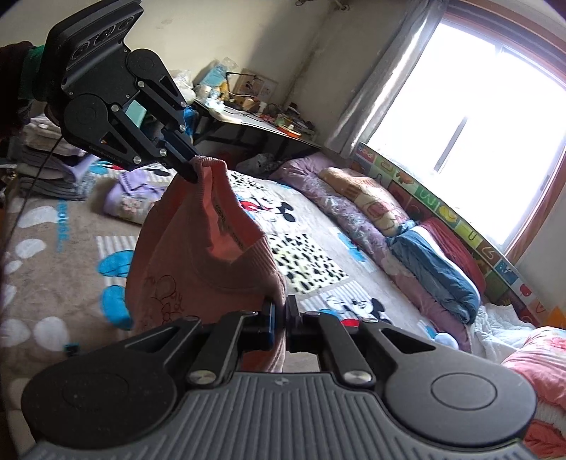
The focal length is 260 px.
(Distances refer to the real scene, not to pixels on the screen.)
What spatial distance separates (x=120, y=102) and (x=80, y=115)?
0.140ft

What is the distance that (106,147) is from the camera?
0.178 m

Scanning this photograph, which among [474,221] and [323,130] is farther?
[323,130]

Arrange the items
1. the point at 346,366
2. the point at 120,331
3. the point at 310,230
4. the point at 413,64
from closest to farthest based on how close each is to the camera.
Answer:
the point at 346,366, the point at 120,331, the point at 310,230, the point at 413,64

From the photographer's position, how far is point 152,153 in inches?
8.25

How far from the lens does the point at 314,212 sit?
1.335 meters

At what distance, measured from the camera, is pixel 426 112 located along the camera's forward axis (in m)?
1.454

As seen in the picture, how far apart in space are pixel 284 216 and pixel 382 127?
1136mm

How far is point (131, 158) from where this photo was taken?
19.6 cm

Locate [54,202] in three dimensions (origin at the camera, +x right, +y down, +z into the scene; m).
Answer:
(-0.636, -0.103, 0.534)

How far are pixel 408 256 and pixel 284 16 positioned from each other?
80.37 inches

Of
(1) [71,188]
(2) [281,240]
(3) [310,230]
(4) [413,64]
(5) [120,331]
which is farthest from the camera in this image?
(4) [413,64]

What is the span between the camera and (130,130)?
0.194m

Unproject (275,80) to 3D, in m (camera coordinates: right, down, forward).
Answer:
(-0.046, -1.389, 2.015)

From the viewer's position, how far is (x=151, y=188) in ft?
2.411

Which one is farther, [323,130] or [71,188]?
[323,130]

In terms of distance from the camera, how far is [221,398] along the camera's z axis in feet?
0.160

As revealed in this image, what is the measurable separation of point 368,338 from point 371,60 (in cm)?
208.9

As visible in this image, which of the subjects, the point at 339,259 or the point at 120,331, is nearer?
the point at 120,331

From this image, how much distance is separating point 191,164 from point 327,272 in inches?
29.93

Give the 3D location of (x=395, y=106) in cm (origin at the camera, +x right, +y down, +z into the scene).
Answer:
(82.4, -94.7, 158.3)

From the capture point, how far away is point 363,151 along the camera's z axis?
169.3 centimetres

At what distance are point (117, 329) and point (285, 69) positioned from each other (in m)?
2.322
